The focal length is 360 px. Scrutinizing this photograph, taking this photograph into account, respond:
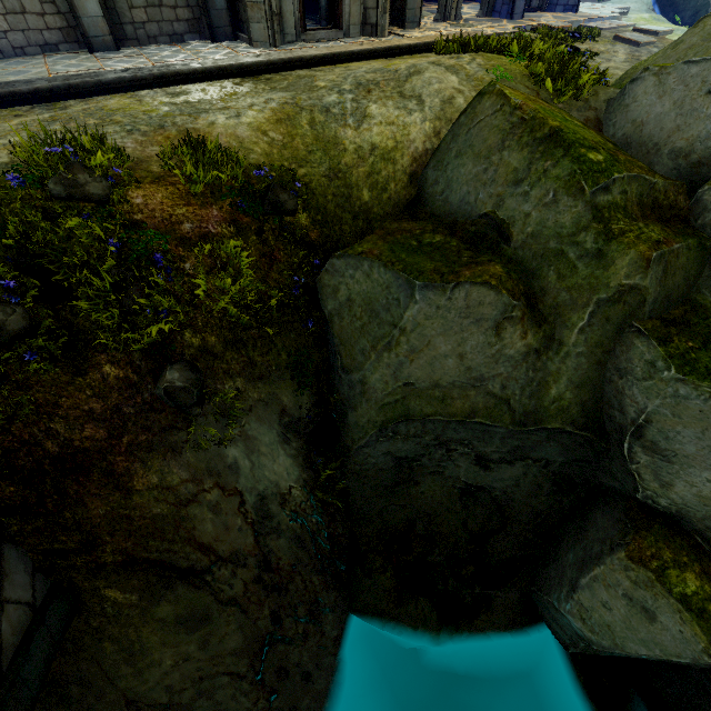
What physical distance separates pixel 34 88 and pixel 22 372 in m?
6.28

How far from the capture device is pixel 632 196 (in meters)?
5.11

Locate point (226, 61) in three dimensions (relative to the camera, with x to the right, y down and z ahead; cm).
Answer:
(-300, -681, 824)

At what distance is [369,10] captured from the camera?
10.8 m

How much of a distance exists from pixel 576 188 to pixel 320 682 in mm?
9822

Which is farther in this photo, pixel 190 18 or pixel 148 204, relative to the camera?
pixel 190 18

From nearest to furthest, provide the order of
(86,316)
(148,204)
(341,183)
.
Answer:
1. (86,316)
2. (148,204)
3. (341,183)

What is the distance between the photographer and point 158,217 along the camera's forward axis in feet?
17.1

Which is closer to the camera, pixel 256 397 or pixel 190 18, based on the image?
pixel 256 397

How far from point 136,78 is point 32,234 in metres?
5.11

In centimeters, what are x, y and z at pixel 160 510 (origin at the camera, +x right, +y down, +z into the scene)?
(-280, 222, 510)

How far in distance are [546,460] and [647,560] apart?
73.0 inches

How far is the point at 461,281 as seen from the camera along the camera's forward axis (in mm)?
5066

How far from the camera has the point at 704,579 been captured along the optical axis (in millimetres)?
4707

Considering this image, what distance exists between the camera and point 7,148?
5344mm

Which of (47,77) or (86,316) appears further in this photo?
(47,77)

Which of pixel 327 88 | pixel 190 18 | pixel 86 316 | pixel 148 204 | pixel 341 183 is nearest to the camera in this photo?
pixel 86 316

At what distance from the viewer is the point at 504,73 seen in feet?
24.7

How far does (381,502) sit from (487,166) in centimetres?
681

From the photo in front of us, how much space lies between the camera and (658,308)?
484 centimetres

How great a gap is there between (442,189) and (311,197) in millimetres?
2437

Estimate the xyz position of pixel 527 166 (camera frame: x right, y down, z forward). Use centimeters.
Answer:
(257, -284, 533)

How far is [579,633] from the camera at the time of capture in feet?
19.3
